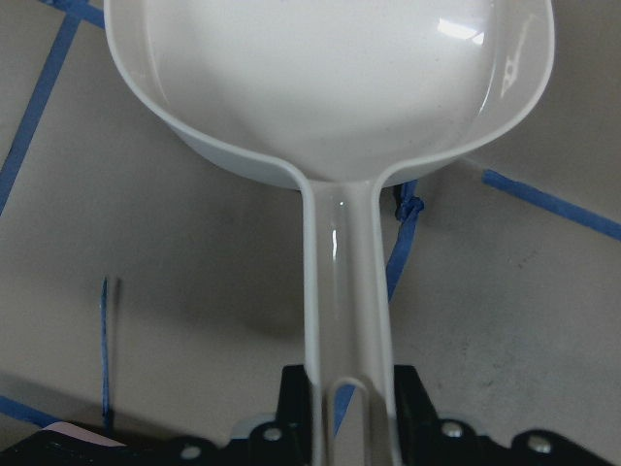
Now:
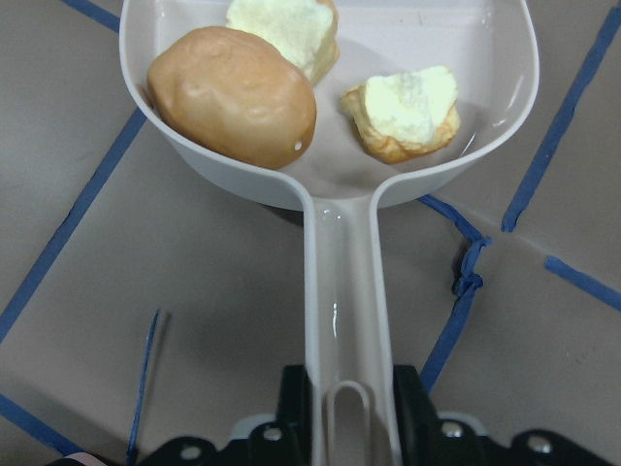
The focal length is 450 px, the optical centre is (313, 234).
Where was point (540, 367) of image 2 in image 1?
[486, 277]
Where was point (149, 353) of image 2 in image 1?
[106, 320]
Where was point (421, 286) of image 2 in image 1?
hidden
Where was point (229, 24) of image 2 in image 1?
out of view
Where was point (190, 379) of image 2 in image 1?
[152, 337]
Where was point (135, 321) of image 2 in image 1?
[86, 291]
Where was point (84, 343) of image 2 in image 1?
[38, 319]
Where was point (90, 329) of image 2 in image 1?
[42, 305]
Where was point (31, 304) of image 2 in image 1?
out of view
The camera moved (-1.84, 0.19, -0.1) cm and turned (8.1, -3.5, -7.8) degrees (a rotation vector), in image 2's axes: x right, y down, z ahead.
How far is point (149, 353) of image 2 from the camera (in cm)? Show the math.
Same point in image 1: (106, 320)
Lens distortion: small
With the camera's turn undone = (106, 320) rotated by (-8.1, 3.5, 7.8) degrees = (118, 357)
Shift in x = 118 - 149 = -31 px
Pixels from centre = 118 - 313 = -195 px
Depth = (focal length * move right - pixels from centre * move ahead) / shift = (450 * (-1.84) - (-195) * (-0.1)) / (-31) = (-828 - 19.5) / (-31) = -847.5 / (-31) = 27.3 cm
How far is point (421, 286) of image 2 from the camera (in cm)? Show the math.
Same point in image 1: hidden, so can't triangulate
Depth ~ 27.6 cm
